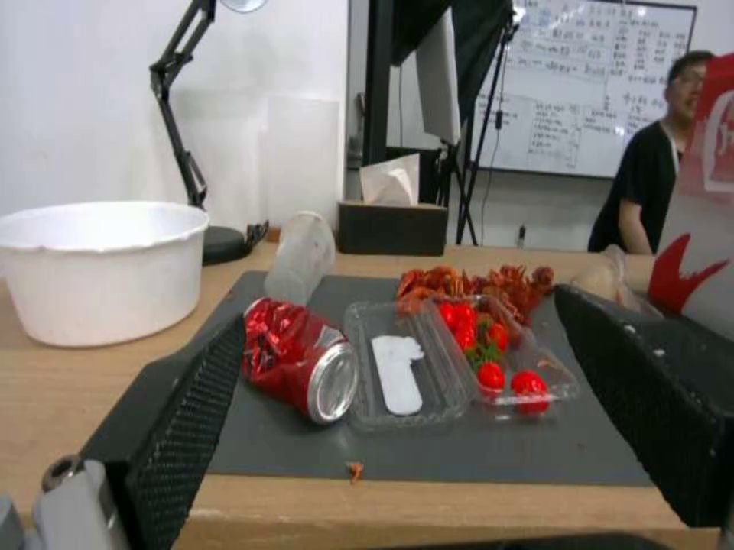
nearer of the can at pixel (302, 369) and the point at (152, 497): the point at (152, 497)
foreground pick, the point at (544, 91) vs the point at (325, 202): the point at (325, 202)
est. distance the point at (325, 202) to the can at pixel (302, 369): 552 mm
